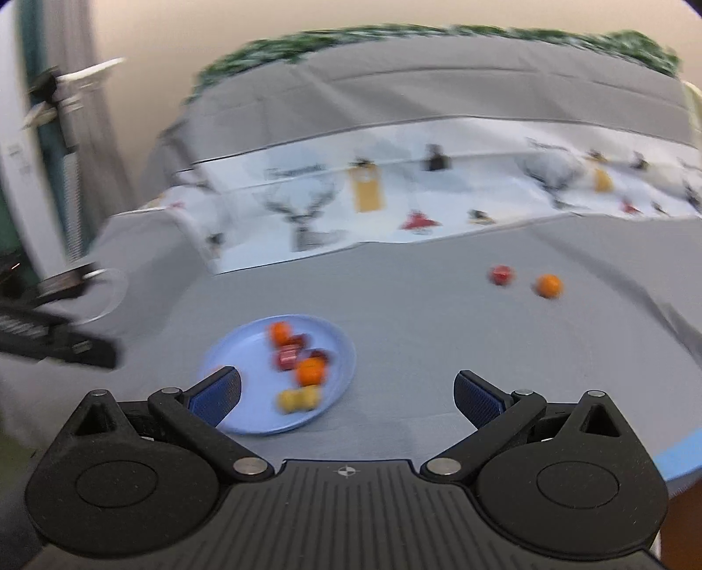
Input: Which side, right or left, should the arm veer to avoid clipping the green checked fabric @ x=245, y=58?
Output: right
Input: If the image were mirrored left-to-right, which side would the orange @ x=310, y=371 be on relative to the red fruit @ x=500, y=276, right or left?
Output: right
Input: If you slide a sheet of paper down over the printed photo from its top edge, which of the red fruit @ x=500, y=276 or the orange @ x=310, y=371 gets hidden first?
Output: the red fruit
Input: Would cropping away the right half of the photo leave the part of the green checked fabric @ x=245, y=58 in it?
Output: yes
Input: Sliding the orange @ x=310, y=371 straight sideways in the image until it meets the red fruit @ x=500, y=276, which direction would it travel: right or left?
Output: right
